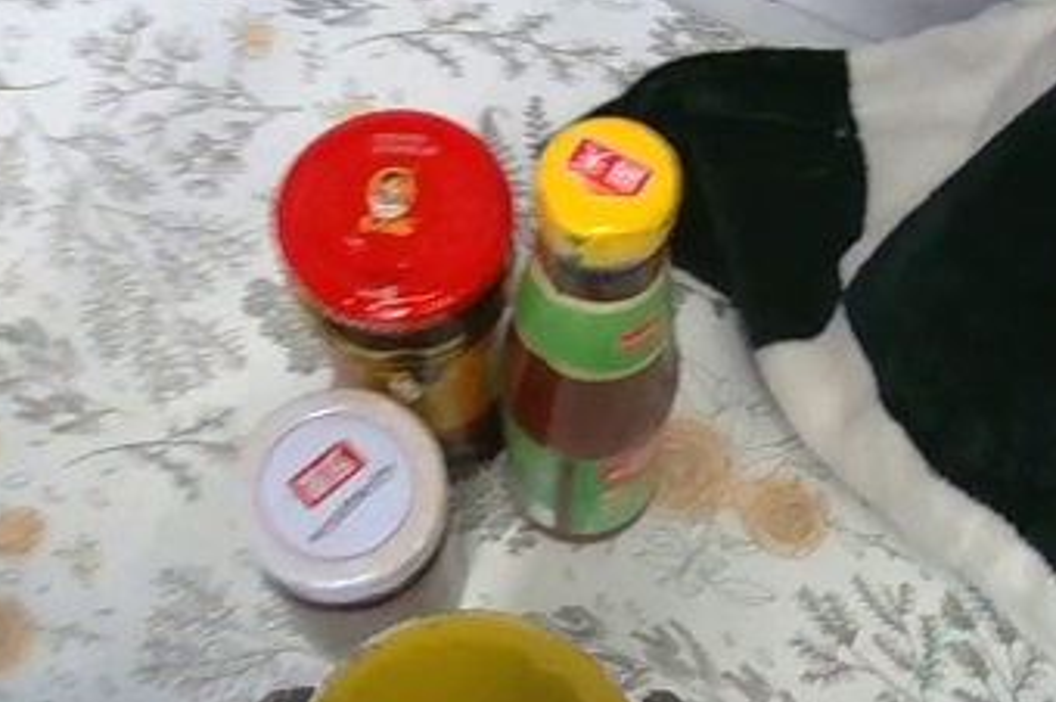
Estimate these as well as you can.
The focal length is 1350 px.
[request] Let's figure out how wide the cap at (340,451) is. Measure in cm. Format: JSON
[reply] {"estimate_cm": 5.4}
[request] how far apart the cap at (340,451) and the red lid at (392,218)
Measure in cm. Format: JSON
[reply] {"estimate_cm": 6.7}
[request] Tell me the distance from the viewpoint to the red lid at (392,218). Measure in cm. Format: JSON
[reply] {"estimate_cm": 36.2}
